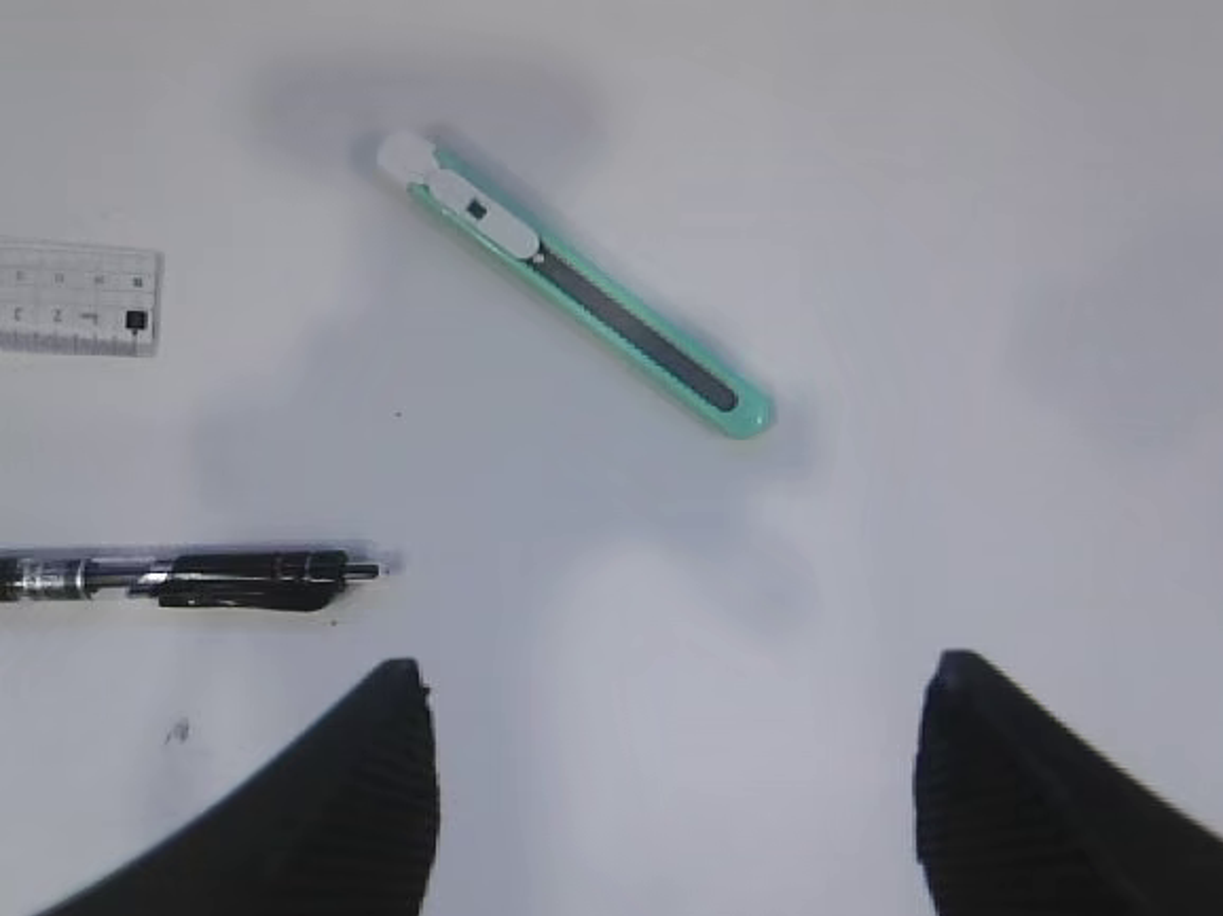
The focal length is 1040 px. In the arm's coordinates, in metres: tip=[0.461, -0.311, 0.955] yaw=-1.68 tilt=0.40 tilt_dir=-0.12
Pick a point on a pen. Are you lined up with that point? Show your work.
Pen: at (261, 580)
Going straight down, the gripper lands at: (657, 543)
Error right in the image ≈ -0.104 m
Error up in the image ≈ -0.007 m
Image right, in the arm's axes = (cos(yaw), sin(yaw)) = (cos(-1.68), sin(-1.68)) = (-0.109, -0.994)
Image up, in the arm's axes = (-sin(yaw), cos(yaw)) = (0.994, -0.109)
Move = error right * image right + error up * image up = -0.104 * (-0.109, -0.994) + (-0.007) * (0.994, -0.109) = (0.004, 0.104) m
New position = tip + move = (0.461, -0.311) + (0.004, 0.104) = (0.465, -0.207) m
Length of the move = sqrt(0.004^2 + 0.104^2) = 0.104 m
Lined up (within 0.02 m)? 0.104 >= 0.02, so no
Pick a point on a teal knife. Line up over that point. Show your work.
Teal knife: at (434, 178)
Going straight down, the gripper lands at: (657, 543)
Error right in the image ≈ -0.059 m
Error up in the image ≈ 0.099 m
Image right, in the arm's axes = (cos(yaw), sin(yaw)) = (cos(-1.68), sin(-1.68)) = (-0.109, -0.994)
Image up, in the arm's axes = (-sin(yaw), cos(yaw)) = (0.994, -0.109)
Move = error right * image right + error up * image up = -0.059 * (-0.109, -0.994) + 0.099 * (0.994, -0.109) = (0.105, 0.048) m
New position = tip + move = (0.461, -0.311) + (0.105, 0.048) = (0.566, -0.263) m
Length of the move = sqrt(0.105^2 + 0.048^2) = 0.115 m
Lined up before the move (within 0.02 m)? 0.115 >= 0.02, so no
